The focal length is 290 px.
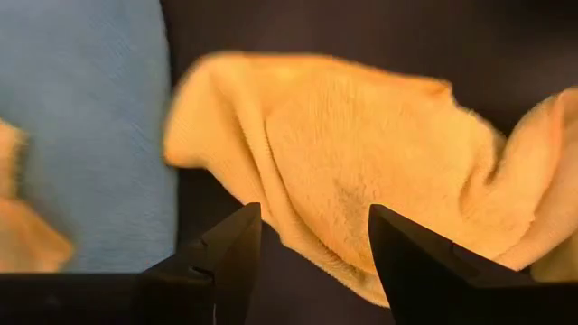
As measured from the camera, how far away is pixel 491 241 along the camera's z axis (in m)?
0.142

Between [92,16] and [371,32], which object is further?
[371,32]

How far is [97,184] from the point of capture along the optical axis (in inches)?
4.64

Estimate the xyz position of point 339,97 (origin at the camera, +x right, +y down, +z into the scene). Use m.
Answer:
(0.022, -0.030, 0.133)

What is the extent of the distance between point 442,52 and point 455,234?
0.100 metres

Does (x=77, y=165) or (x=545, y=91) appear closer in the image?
(x=77, y=165)

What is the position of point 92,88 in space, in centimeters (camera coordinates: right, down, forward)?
(-7.4, -2.9, 10.9)

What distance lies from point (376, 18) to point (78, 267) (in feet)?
0.603

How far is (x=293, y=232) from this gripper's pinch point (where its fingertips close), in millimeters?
26

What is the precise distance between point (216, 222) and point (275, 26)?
0.103m

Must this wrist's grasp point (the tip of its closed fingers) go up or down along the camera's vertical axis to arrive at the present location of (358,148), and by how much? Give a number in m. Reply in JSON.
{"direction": "up", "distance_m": 0.026}

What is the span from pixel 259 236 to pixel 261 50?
9.4 cm

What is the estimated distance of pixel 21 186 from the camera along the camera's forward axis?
0.115 m

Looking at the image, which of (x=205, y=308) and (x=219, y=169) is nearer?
(x=205, y=308)

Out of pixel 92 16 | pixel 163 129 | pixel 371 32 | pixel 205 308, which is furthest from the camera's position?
pixel 371 32

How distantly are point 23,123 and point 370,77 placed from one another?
15.1 centimetres

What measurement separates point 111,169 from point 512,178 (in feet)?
0.605

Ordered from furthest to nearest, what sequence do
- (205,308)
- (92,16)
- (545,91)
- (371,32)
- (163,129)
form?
(545,91), (371,32), (163,129), (92,16), (205,308)

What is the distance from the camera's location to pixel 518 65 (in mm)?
174

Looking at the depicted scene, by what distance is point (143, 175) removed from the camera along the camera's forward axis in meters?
0.121

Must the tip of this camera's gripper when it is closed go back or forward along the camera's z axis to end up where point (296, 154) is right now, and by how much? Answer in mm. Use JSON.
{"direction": "forward", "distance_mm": 21}

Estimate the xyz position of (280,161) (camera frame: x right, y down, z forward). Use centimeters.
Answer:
(-0.5, -0.1, 13.0)

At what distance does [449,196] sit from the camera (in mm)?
144

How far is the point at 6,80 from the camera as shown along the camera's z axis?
0.358 ft

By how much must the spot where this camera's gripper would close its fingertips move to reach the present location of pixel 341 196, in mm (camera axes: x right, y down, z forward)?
(12, -4, 22)

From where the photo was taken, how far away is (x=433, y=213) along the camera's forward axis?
141 millimetres

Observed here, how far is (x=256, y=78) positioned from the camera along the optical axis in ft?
0.451
